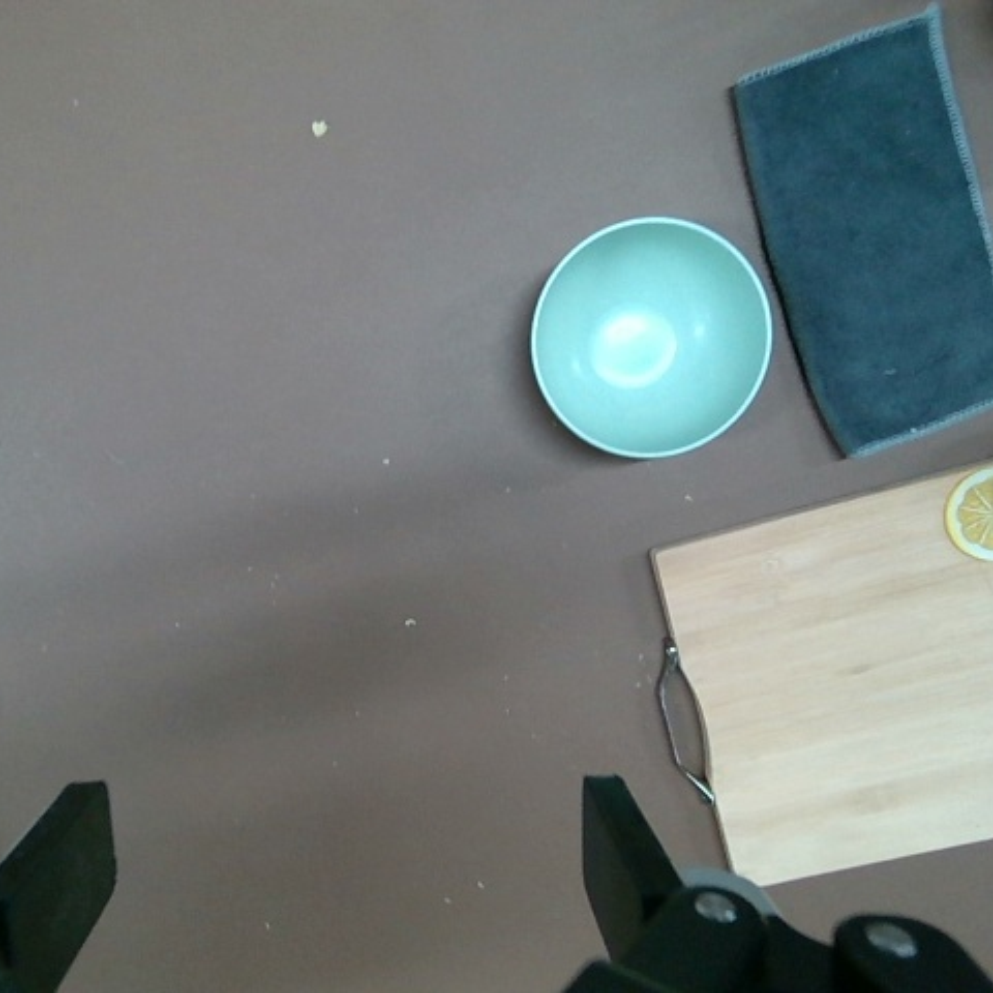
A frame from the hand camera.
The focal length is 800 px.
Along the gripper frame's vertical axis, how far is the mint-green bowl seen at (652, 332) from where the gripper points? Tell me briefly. Go 123 millimeters up.
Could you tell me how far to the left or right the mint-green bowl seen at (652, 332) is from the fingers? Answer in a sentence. The left/right gap between the gripper fingers and the mint-green bowl seen at (652, 332) measures 166 millimeters right.
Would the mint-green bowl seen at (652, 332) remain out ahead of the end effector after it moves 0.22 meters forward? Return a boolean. True
